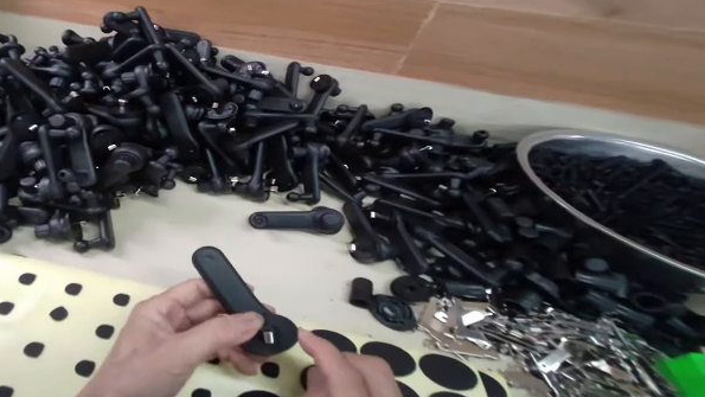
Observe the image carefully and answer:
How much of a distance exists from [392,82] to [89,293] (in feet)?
1.639

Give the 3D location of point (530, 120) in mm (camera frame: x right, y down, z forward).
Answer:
(222, -145, 622)

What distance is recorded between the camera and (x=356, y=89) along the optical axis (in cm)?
55.2

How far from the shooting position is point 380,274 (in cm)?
41.0

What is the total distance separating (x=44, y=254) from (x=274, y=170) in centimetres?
28.2

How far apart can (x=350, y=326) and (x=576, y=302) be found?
0.642ft

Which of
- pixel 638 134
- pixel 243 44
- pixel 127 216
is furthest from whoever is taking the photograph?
pixel 638 134

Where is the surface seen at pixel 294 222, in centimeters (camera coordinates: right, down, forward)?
(-5.9, 3.4, 39.6)

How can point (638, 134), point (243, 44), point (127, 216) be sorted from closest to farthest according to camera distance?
point (127, 216) < point (243, 44) < point (638, 134)

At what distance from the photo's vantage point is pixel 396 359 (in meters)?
0.332

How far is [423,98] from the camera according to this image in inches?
22.26

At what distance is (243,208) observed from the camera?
41.4cm

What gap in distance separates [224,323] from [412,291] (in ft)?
0.696

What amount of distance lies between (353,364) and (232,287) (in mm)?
88

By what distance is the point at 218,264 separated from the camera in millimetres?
254

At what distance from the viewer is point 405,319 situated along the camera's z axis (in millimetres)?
371

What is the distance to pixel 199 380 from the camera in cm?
25.7

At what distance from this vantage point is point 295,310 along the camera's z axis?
34.2cm

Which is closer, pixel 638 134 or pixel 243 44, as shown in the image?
pixel 243 44

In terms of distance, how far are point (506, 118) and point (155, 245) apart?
1.672 feet

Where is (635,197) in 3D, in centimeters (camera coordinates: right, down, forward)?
(30.3, -0.9, 59.5)
